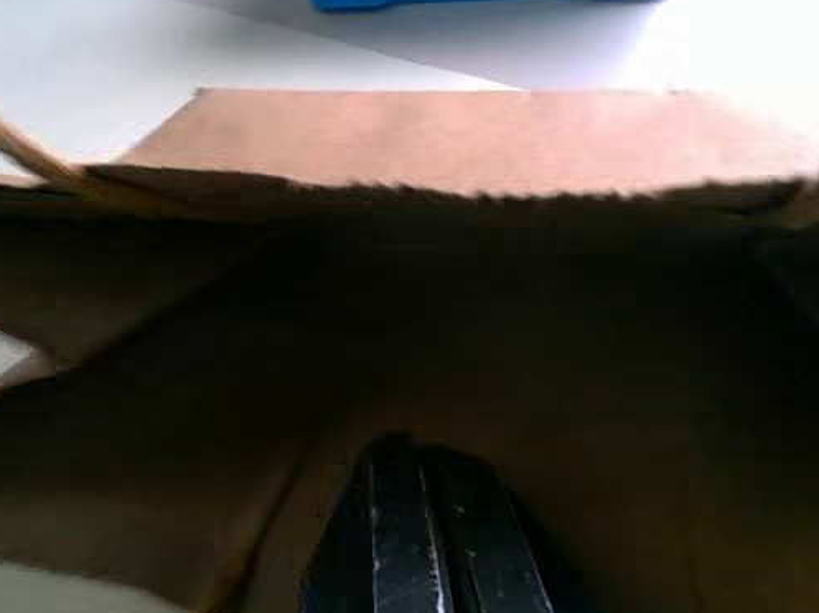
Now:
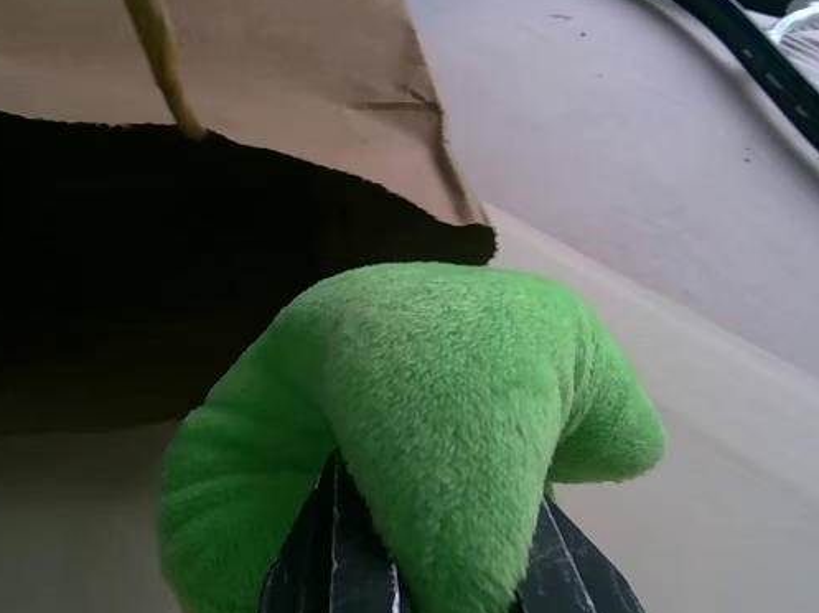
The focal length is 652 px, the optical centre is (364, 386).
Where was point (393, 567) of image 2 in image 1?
on the gripper
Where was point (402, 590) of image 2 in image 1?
on the gripper
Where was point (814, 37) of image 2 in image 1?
out of view
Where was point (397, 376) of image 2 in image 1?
moved
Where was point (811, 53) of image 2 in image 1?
out of view
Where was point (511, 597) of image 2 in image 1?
on the gripper
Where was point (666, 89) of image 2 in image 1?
out of view
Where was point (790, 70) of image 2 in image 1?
out of view
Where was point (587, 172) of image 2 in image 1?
out of view
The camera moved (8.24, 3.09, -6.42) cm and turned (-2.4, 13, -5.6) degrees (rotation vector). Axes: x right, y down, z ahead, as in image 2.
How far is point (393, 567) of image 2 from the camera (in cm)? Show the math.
Match in image 1: it moves with the camera, so can't triangulate
Depth ≈ 6.2 cm
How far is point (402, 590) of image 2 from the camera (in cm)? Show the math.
Match in image 1: it moves with the camera, so can't triangulate
Depth ≈ 6.1 cm
